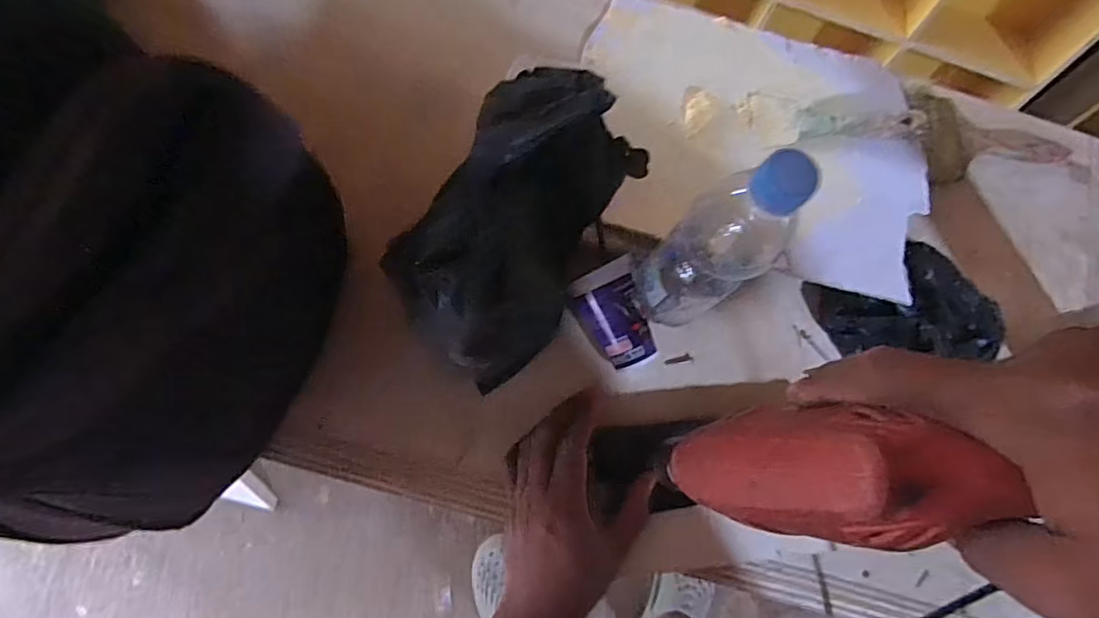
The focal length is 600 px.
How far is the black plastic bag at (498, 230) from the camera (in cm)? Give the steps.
Edges: (605, 82), (433, 347)
Physical size ≈ 22.7 cm
Apparent size = √((605 − 433)² + (347 − 82)²) = 316 px
Distance from the camera = focal length × physical size ÷ apparent size = 600 × 22.7 ÷ 316 = 43.1 cm
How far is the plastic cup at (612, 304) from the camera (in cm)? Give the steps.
Edges: (597, 267), (623, 369)
Physical size ≈ 8.8 cm
Apparent size = √((623 − 597)² + (369 − 267)²) = 105 px
Distance from the camera = focal length × physical size ÷ apparent size = 600 × 8.8 ÷ 105 = 50.3 cm
